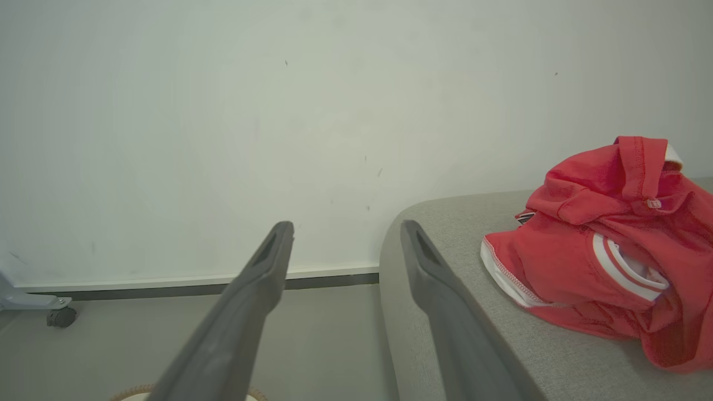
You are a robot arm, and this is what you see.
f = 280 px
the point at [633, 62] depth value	51 centimetres.
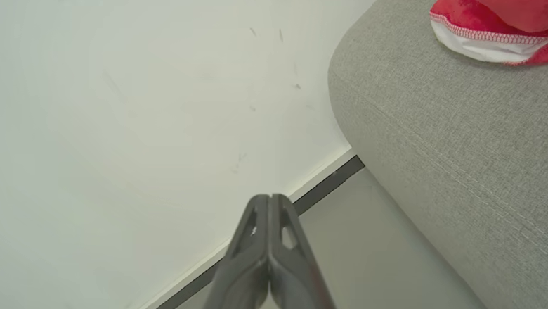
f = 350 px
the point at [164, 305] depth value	86 centimetres.
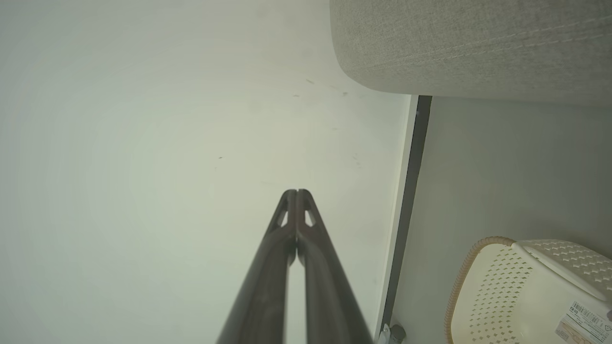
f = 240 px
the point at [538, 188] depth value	40 centimetres.
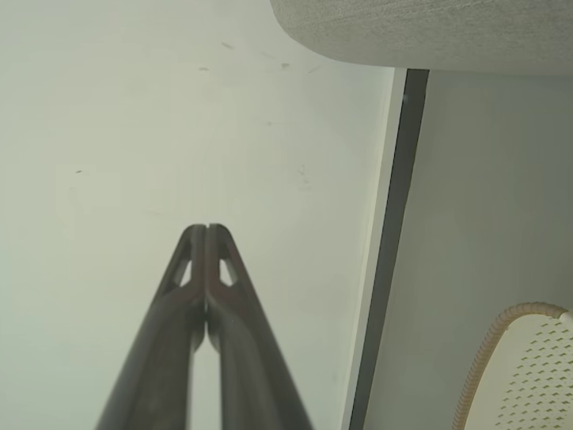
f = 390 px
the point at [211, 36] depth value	56 centimetres.
